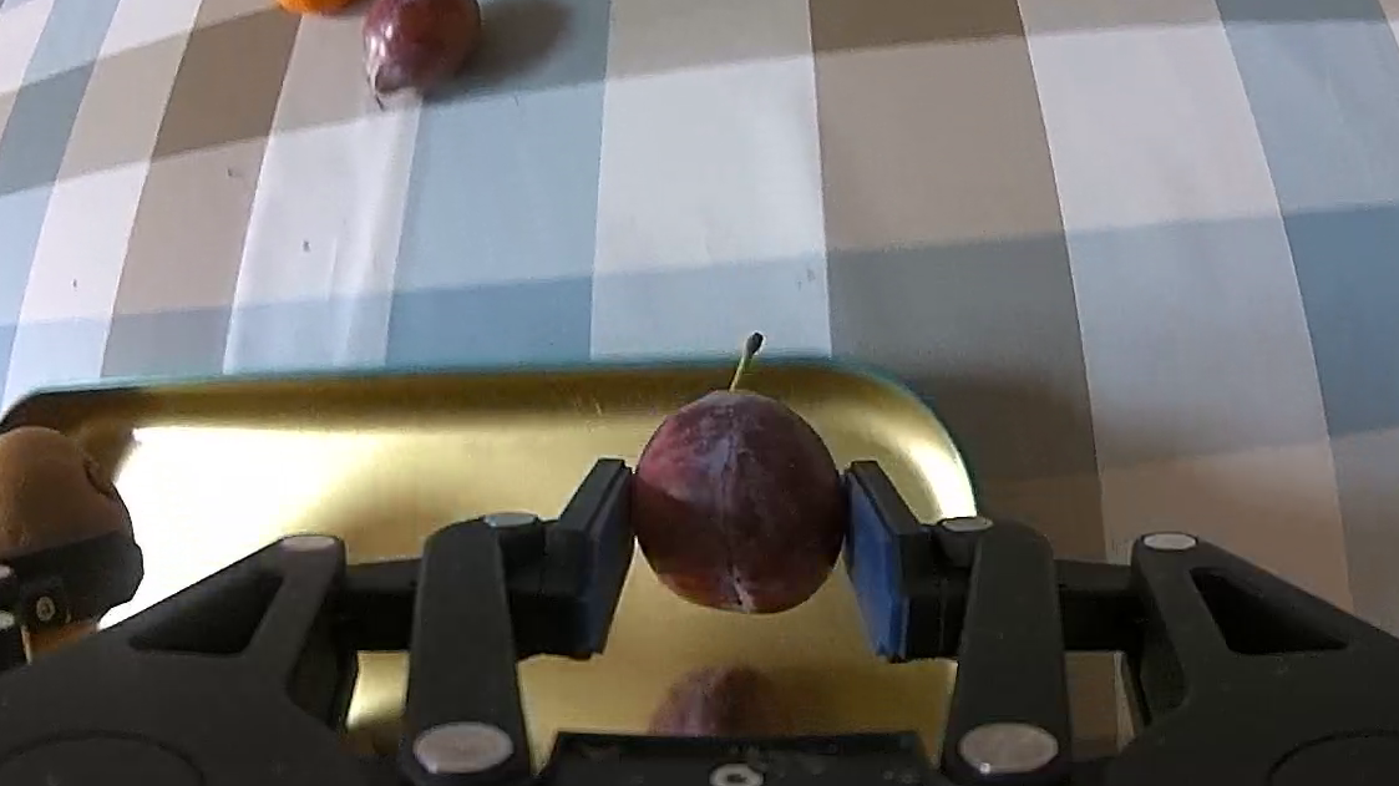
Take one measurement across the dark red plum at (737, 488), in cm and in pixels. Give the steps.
True size ~ 3.3 cm
Edges: (737, 389), (737, 612)
Size in pixels = 612 - 389 = 223 px
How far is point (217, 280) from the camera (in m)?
0.28
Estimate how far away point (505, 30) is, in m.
0.30
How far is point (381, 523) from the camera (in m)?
0.23
